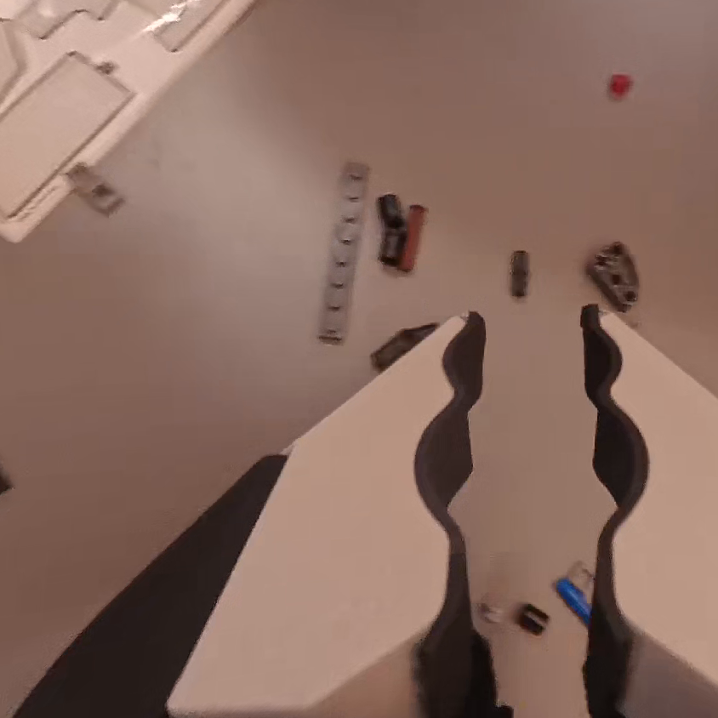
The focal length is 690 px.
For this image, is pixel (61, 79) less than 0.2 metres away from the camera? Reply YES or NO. NO
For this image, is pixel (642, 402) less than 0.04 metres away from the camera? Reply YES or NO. NO
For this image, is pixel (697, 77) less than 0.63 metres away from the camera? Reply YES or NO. YES
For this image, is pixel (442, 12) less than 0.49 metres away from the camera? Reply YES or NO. YES
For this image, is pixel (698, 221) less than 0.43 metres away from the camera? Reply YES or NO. YES
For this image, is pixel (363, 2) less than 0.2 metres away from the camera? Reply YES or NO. NO
